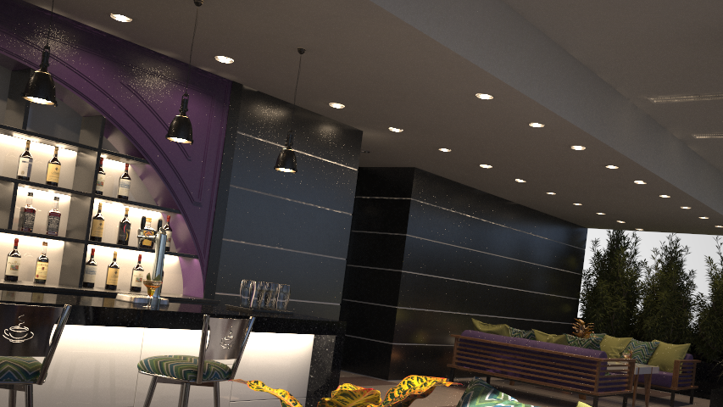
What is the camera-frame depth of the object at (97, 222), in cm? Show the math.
Edge pixels: (101, 202), (95, 241)
True span across the line of sight ≈ 29.2 cm
Span in pixels = √((101 − 95)² + (241 − 202)²) = 39 px
Focal length ≈ 750 px
Distance = focal length × true span / span in pixels = 750 × 29.2 / 39 = 561.5 cm
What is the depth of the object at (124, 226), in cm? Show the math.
Edge pixels: (126, 207), (122, 245)
True span across the line of sight ≈ 29.8 cm
Span in pixels = √((126 − 122)² + (245 − 207)²) = 38 px
Distance = focal length × true span / span in pixels = 750 × 29.8 / 38 = 588.2 cm
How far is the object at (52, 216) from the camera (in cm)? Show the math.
Edge pixels: (57, 196), (51, 235)
True span across the line of sight ≈ 28.4 cm
Span in pixels = √((57 − 51)² + (235 − 196)²) = 39 px
Distance = focal length × true span / span in pixels = 750 × 28.4 / 39 = 546.2 cm
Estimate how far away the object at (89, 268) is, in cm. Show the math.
Edge pixels: (93, 248), (88, 288)
True span across the line of sight ≈ 30.0 cm
Span in pixels = √((93 − 88)² + (288 − 248)²) = 40 px
Distance = focal length × true span / span in pixels = 750 × 30.0 / 40 = 562.5 cm
